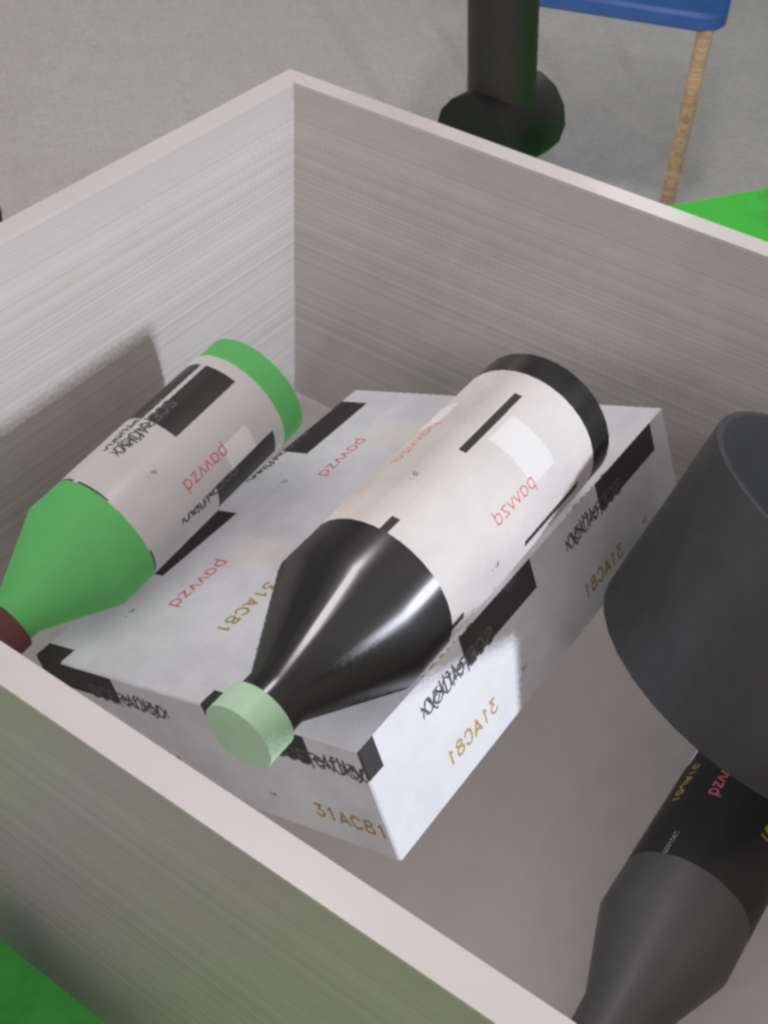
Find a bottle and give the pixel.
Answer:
(415,552)

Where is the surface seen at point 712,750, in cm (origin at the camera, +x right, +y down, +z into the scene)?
(13.4, 9.8, 51.2)

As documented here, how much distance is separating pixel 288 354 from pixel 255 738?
16.59 inches

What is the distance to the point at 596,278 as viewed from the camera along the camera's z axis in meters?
0.649

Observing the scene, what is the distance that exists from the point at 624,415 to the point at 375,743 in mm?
244

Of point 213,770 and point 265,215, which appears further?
point 265,215

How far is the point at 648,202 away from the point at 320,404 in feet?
0.951

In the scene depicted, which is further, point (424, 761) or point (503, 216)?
point (503, 216)

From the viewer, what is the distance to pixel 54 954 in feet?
1.698

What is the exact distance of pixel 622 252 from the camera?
631mm

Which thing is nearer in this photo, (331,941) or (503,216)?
(331,941)

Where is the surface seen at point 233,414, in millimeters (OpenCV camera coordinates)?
(-75, -49, 624)

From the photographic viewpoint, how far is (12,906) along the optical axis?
51.4cm

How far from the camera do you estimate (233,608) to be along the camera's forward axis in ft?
1.919

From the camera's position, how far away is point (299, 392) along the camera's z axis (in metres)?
0.843

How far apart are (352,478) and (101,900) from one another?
282mm

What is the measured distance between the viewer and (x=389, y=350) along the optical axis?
769 millimetres

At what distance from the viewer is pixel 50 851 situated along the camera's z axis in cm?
44.6
